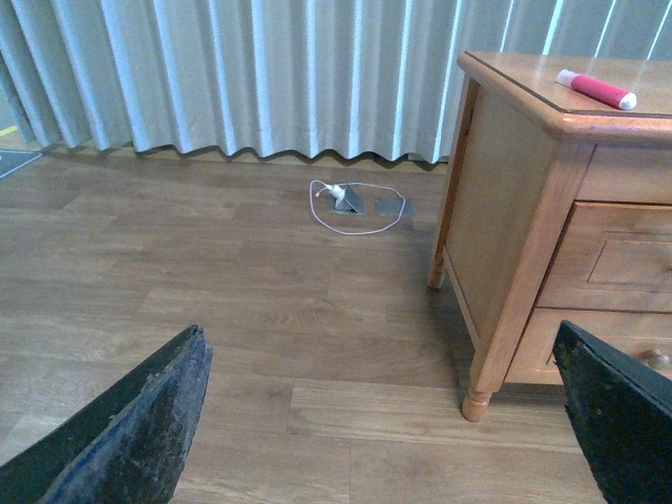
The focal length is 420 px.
The pink marker: how far in front of the fingers, along the direction the hand points? In cm, please. A rough figure will do. Answer: 35
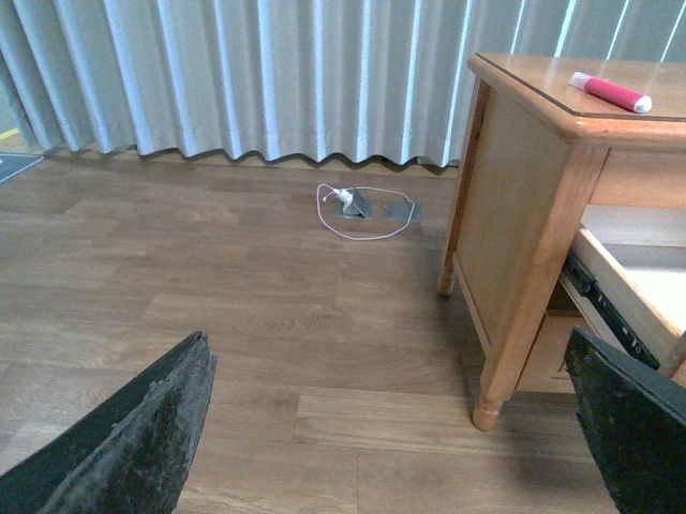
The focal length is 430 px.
The pink marker: how far in front of the fingers, along the direction the hand points? In cm, please. A rough figure will do. Answer: 35
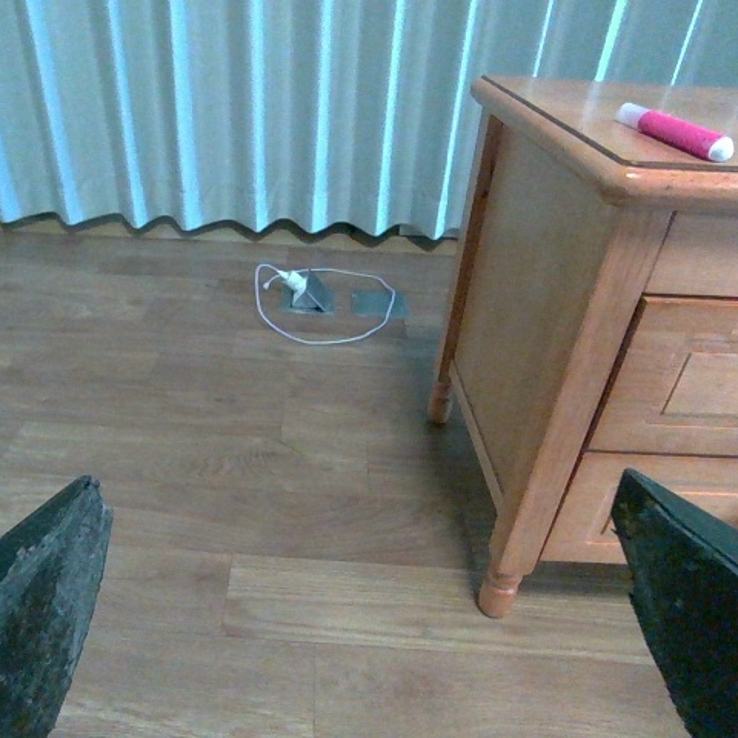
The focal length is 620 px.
The pink marker: how far in front of the fingers, along the direction the hand points? In cm, please. A rough figure will do. Answer: 35
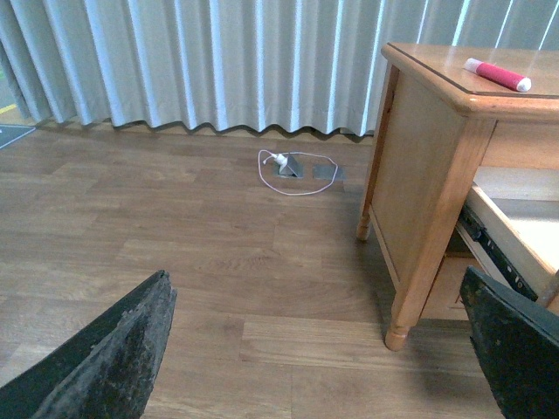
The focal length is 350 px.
The pink marker: how far in front of the fingers, along the direction the hand points? In cm, please. A rough figure will do. Answer: 35
